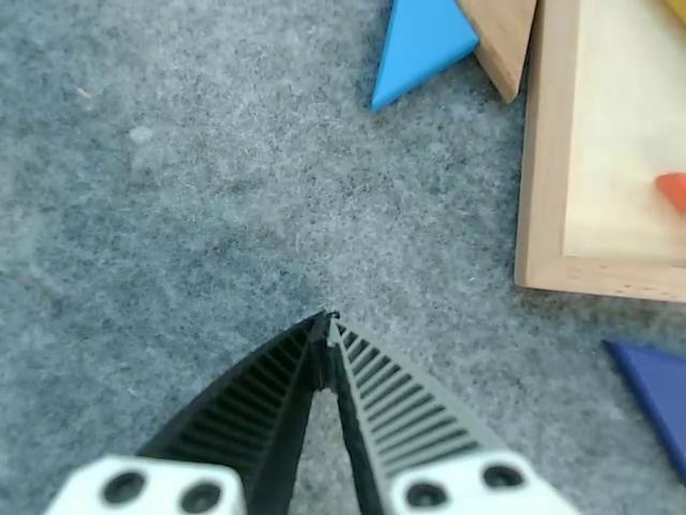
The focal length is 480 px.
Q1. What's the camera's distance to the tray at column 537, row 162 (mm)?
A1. 130 millimeters.

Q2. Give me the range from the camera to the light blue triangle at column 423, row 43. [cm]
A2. 13.0 centimeters.

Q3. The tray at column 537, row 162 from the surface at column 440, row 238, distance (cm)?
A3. 3.2 centimeters.

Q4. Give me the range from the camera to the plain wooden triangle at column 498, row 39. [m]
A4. 0.130 meters.

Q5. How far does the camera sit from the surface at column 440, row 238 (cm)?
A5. 13.6 centimeters.

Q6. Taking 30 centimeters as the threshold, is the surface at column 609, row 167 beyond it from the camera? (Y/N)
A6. N.

